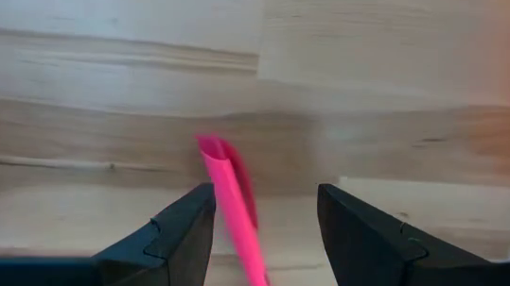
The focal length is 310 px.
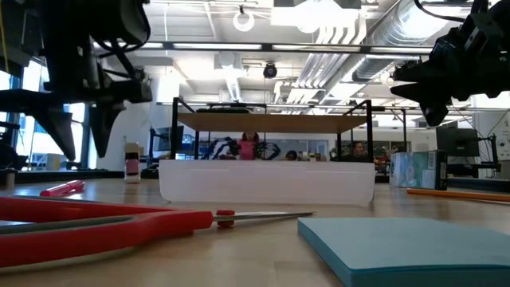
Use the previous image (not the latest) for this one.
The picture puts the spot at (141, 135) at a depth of 13.8 centimeters.
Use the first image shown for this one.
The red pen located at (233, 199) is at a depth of 14.3 centimeters.
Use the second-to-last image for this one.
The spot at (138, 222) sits 14.5 centimeters from the camera.
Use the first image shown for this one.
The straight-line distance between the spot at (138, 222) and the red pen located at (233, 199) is 4.7 centimeters.
